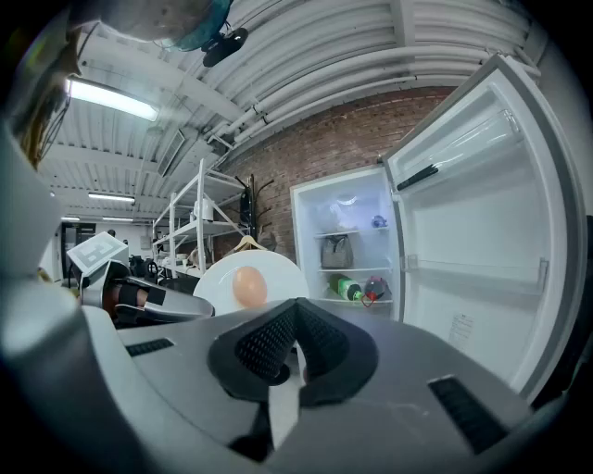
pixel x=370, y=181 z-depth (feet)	2
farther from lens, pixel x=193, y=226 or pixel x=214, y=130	pixel x=214, y=130
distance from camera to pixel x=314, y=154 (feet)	4
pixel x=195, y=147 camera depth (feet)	5
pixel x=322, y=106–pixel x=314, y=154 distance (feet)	2
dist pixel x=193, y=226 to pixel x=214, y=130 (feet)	4
